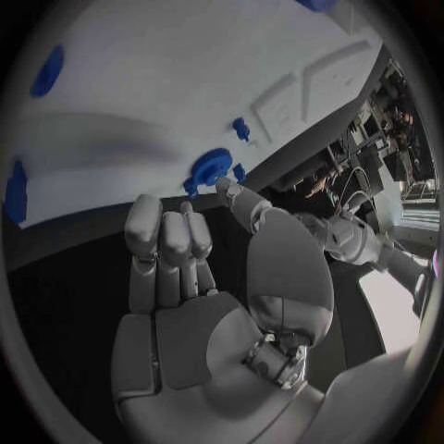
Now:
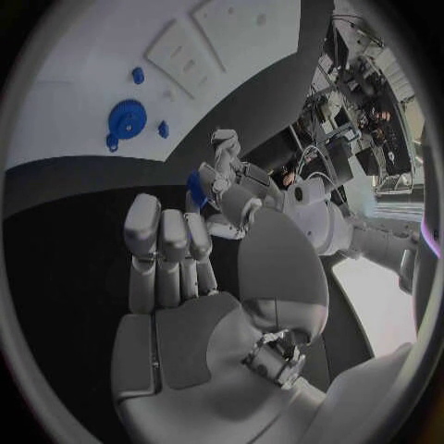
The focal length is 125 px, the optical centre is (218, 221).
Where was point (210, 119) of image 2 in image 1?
[275, 156]
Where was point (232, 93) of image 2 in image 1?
[300, 135]
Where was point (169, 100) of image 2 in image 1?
[256, 147]
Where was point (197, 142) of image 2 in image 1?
[257, 175]
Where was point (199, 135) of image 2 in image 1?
[261, 169]
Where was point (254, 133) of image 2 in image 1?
[300, 158]
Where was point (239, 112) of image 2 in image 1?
[297, 147]
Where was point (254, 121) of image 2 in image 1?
[304, 150]
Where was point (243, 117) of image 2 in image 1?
[298, 149]
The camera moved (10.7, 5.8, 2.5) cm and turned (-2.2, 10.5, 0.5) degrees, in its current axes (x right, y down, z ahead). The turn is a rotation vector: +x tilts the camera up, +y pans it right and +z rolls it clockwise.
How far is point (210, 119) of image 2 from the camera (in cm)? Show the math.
In image 1: (275, 156)
Lens distortion: too large to triangulate
Depth by eye ~ 26.5 cm
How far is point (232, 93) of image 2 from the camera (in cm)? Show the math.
In image 1: (300, 135)
Lens distortion: too large to triangulate
Depth by eye ~ 21.5 cm
